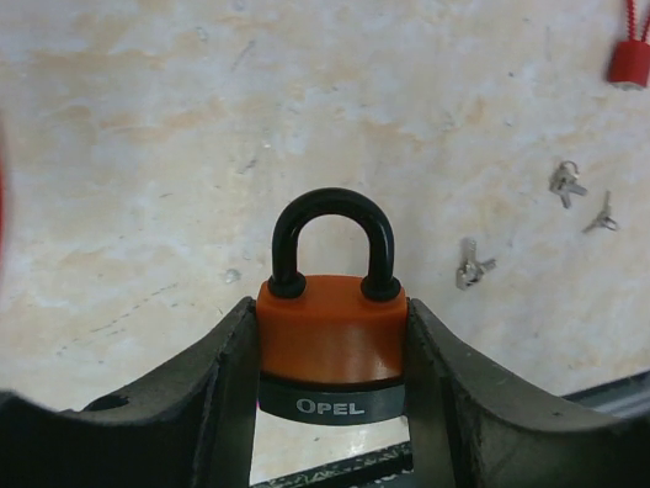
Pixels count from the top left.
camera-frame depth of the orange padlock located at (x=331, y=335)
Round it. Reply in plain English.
The picture puts the orange padlock located at (x=331, y=335) at a depth of 13 centimetres.
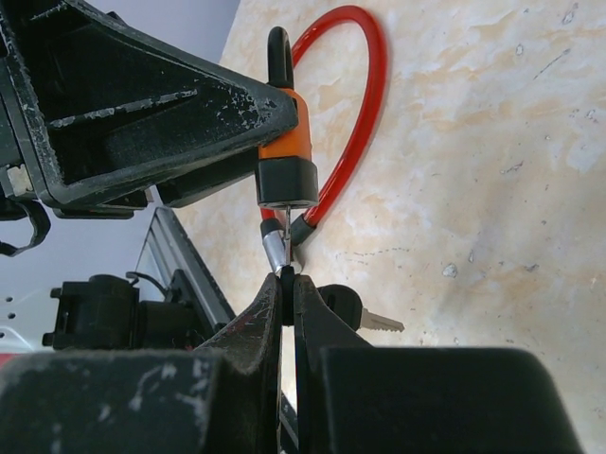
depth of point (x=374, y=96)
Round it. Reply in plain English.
The picture puts point (x=374, y=96) at a depth of 28 centimetres.
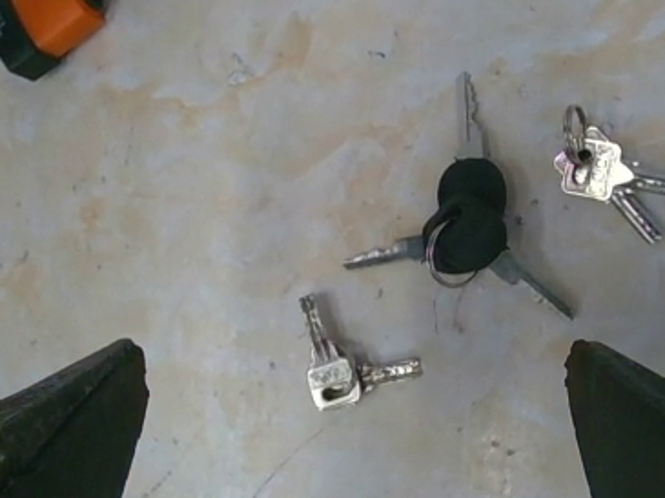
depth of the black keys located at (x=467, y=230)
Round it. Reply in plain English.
The picture puts the black keys located at (x=467, y=230) at a depth of 22 centimetres.
